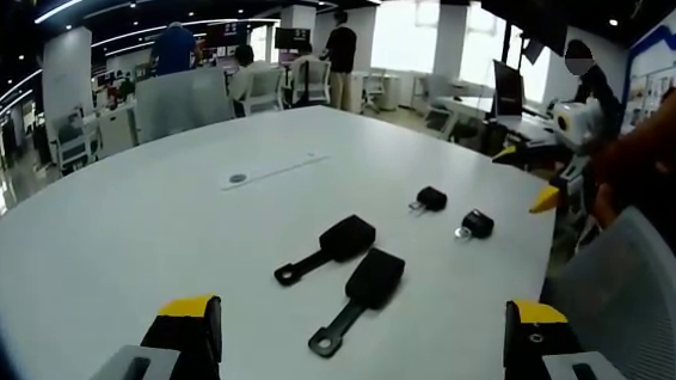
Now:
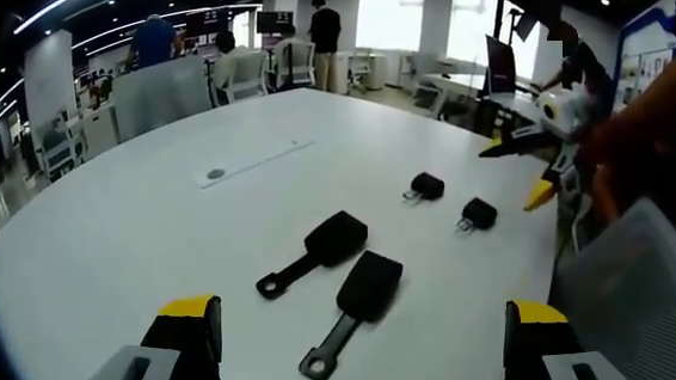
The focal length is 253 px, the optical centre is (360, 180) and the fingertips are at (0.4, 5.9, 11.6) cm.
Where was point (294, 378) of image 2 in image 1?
[302, 353]
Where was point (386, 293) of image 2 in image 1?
[389, 284]
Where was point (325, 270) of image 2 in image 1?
[336, 264]
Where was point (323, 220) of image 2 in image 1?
[336, 222]
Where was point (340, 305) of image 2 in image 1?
[348, 293]
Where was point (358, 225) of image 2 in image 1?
[368, 227]
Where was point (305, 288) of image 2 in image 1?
[317, 279]
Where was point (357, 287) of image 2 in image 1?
[364, 278]
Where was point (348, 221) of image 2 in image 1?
[358, 224]
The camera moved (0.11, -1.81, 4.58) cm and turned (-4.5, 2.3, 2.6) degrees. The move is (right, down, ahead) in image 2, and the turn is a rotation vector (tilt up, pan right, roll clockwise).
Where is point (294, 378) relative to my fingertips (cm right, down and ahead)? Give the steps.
In image 1: (302, 353)
Lens distortion: too large to triangulate
Depth by eye ≈ 17.2 cm
Right of the camera ≈ -6.0 cm
Down from the camera ≈ 17.9 cm
From the fingertips = (right, down, depth) - fingertips = (-6.0, 17.9, 17.2) - (0.4, 5.9, 11.6) = (-6.4, 12.0, 5.6) cm
Would closing now pinch that exact spot? no
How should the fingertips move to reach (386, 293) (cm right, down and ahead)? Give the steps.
In image 1: (389, 284)
Lens distortion: small
With the camera's turn undone = (389, 284) rotated by (4.5, -2.3, -2.6) degrees = (382, 260)
Parallax in y = 260 - 293 = -33 px
Pixels from centre = 260 - 180 = 80 px
Depth = (focal length × move down - pixels from centre × move ahead) / parallax = (253 × (-1.81) - 80 × 4.58) / (-33) = (-457.93 - 366.4) / (-33) = -824.33 / (-33) = 25.0 cm
Right of the camera ≈ 2.8 cm
Down from the camera ≈ 12.0 cm
From the fingertips = (right, down, depth) - fingertips = (2.8, 12.0, 25.0) - (0.4, 5.9, 11.6) = (2.4, 6.1, 13.4) cm
Would closing now pinch that exact spot? no
